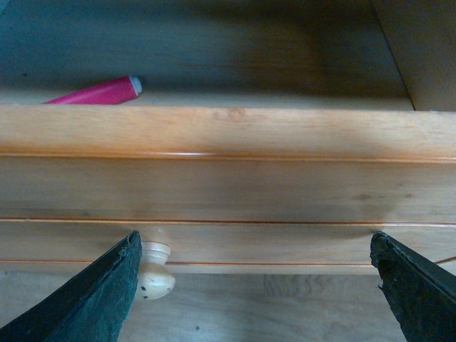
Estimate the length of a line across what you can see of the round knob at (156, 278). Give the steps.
Physical size ≈ 2.0 cm
Endpoints: (154, 299), (160, 243)
Size in pixels = √((160 - 154)² + (299 - 243)²) = 56 px
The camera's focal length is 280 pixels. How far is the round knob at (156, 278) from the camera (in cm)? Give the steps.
Depth = focal length · physical size / size in pixels = 280 · 2.0 / 56 = 10.0 cm
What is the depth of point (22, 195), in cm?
7.6
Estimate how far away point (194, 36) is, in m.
0.230
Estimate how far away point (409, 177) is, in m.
0.068
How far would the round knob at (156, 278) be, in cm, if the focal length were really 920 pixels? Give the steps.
Depth = focal length · physical size / size in pixels = 920 · 2.0 / 56 = 32.9 cm
